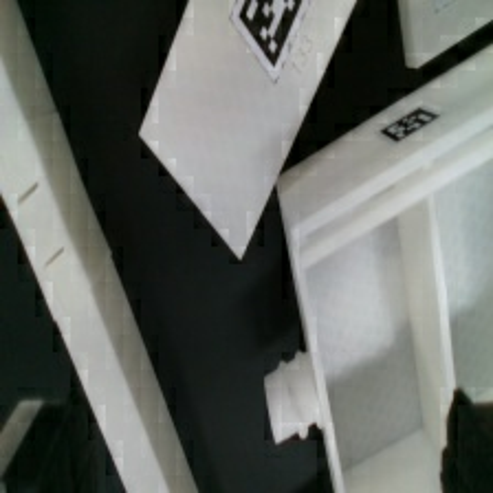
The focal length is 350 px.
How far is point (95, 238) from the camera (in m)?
0.186
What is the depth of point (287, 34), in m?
0.155
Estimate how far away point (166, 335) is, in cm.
20.7
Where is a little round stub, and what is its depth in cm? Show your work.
Pixel: (293, 403)
Opposite edges: (268, 401), (315, 393)
Apparent span = √((315 - 268)² + (401 - 393)²) = 48 px
Real span ≈ 2.4 cm
Depth = focal length · real span / apparent span = 350 · 2.4 / 48 = 17.5 cm
